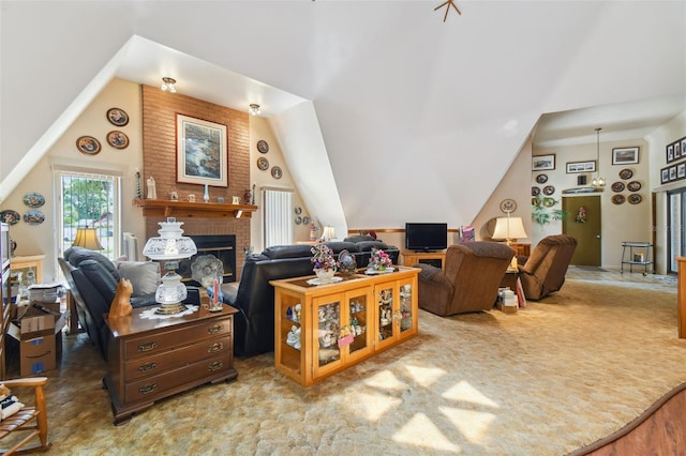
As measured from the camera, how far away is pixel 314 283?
2.39m

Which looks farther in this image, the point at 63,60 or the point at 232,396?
the point at 63,60

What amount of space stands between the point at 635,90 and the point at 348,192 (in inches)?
184

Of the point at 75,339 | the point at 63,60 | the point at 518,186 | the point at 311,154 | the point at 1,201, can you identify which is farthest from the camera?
the point at 518,186

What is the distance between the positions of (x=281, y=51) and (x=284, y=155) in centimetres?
297

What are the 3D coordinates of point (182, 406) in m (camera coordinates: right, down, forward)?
(-1.03, 1.15, 1.97)

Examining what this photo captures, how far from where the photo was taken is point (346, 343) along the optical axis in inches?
96.8

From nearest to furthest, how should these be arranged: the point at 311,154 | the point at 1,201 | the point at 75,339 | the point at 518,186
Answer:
the point at 75,339, the point at 1,201, the point at 311,154, the point at 518,186

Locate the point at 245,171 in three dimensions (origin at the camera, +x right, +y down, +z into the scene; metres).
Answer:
(-1.95, -1.13, 6.13)

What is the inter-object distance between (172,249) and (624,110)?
788 cm

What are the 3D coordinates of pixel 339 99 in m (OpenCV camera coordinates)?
(-0.06, -1.98, 4.68)

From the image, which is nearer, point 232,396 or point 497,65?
point 232,396

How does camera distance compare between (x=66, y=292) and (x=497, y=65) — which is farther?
(x=497, y=65)

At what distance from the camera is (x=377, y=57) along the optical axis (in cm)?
427

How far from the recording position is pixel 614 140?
7.70 m

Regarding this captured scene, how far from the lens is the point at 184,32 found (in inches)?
125

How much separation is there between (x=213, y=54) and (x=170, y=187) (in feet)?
8.55

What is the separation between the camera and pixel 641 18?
13.0ft

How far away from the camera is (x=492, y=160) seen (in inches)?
230

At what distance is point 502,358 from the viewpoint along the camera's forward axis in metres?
2.70

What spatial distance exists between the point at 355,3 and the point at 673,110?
662cm

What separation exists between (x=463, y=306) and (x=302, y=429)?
278cm

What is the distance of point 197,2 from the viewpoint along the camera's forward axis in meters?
2.91
